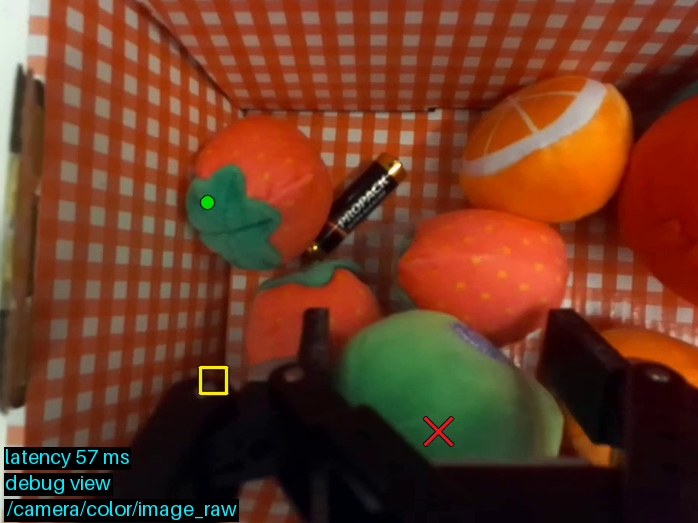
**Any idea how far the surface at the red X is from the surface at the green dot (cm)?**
Approximately 10.0 cm

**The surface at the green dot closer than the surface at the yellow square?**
No

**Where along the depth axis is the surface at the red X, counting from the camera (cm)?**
Approximately 12.9 cm

